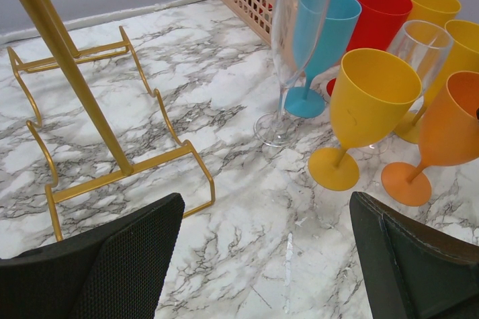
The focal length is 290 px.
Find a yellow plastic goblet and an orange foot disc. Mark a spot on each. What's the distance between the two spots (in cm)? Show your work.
Yellow plastic goblet: at (391, 86), depth ≈ 32.0 cm
Orange foot disc: at (410, 193), depth ≈ 40.8 cm
Difference across the image ≈ 14.2 cm
Depth difference = 40.8 - 32.0 = 8.8 cm
Total distance = √(difference across the image² + depth difference²) = √(14.2² + 8.8²) = 16.7 cm
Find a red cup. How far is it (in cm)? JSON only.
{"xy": [383, 22], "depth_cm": 37.9}
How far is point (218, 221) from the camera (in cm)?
34.7
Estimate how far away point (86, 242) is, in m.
0.083
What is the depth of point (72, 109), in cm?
41.6
